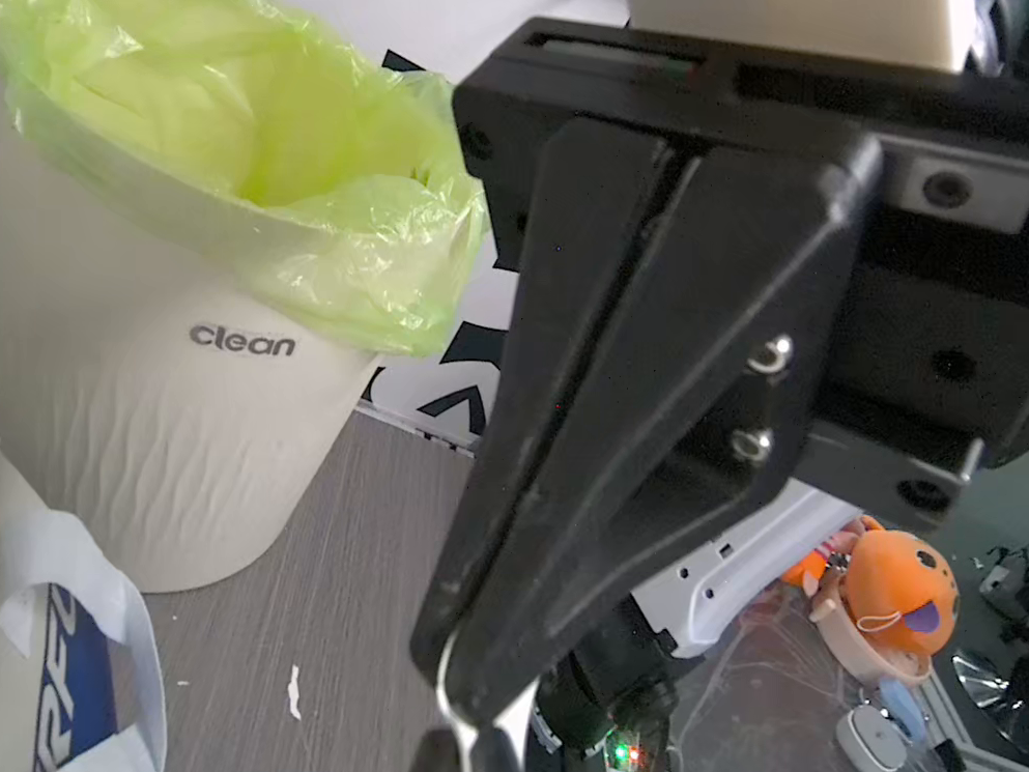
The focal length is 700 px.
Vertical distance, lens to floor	44 cm
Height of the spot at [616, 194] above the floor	42 cm
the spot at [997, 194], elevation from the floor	44 cm
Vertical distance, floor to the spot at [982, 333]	42 cm
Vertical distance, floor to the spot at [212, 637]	0 cm
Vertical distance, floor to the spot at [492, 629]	38 cm
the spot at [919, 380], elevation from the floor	41 cm
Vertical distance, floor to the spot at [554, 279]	41 cm
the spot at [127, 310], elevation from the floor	22 cm
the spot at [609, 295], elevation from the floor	41 cm
